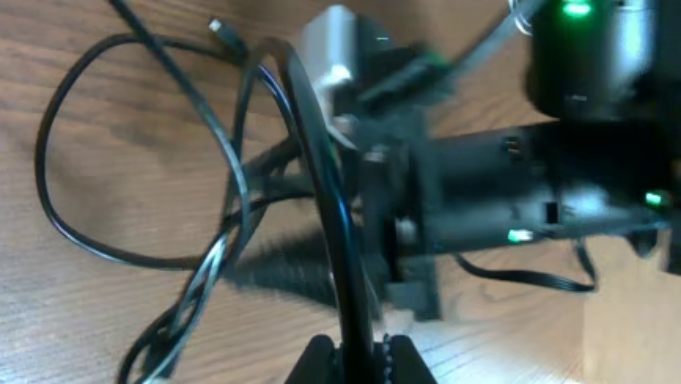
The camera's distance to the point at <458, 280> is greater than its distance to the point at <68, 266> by 311 mm.
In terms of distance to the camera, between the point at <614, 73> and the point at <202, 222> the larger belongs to the point at <202, 222>.
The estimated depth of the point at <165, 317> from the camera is 336 mm.
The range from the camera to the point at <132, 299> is 319 mm.
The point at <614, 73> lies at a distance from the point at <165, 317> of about 290 mm.
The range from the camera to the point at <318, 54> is 184 mm.
